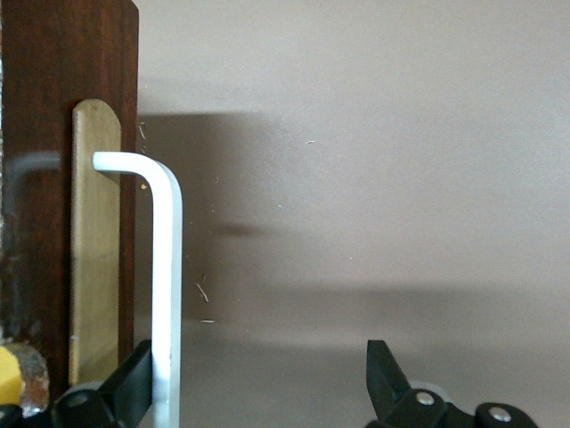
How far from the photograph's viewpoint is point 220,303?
0.282 meters

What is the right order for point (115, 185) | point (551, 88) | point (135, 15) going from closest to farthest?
point (115, 185), point (135, 15), point (551, 88)

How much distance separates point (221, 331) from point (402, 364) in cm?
14.7

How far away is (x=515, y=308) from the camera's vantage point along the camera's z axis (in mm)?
259

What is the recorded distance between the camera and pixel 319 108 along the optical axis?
270 millimetres

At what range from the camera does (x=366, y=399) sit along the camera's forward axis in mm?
273

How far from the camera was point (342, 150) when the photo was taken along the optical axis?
0.269 m

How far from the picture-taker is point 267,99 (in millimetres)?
273

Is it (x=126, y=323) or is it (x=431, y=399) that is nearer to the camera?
(x=431, y=399)

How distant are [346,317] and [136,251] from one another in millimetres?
180

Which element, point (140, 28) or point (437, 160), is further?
point (140, 28)

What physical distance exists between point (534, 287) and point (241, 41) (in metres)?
0.295

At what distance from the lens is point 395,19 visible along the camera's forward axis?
262 millimetres

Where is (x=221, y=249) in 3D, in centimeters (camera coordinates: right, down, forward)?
(-5.4, 2.5, 28.1)

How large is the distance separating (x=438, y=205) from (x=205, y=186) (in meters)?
0.184

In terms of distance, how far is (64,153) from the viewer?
13.2 cm

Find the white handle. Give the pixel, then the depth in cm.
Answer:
(166, 267), 13.3 cm

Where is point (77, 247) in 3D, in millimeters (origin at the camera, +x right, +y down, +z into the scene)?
(-82, 12, 134)
